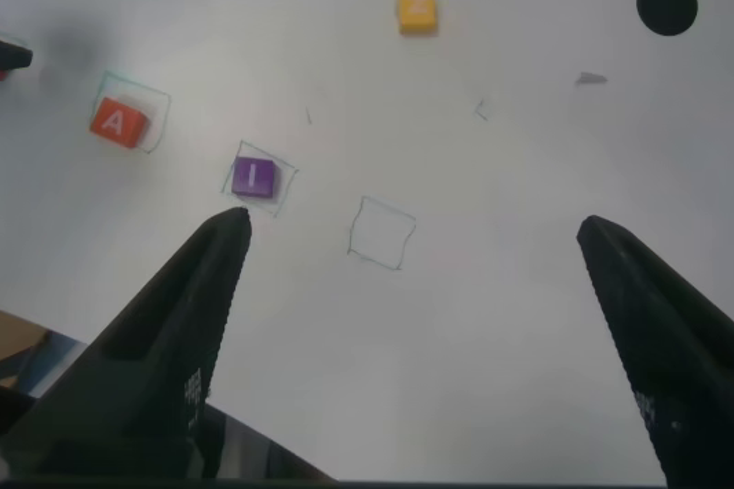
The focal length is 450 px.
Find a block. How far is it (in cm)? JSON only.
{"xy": [117, 123], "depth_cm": 34.7}
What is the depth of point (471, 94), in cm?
38.9
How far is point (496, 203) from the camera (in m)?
0.389
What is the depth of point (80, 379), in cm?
7.4
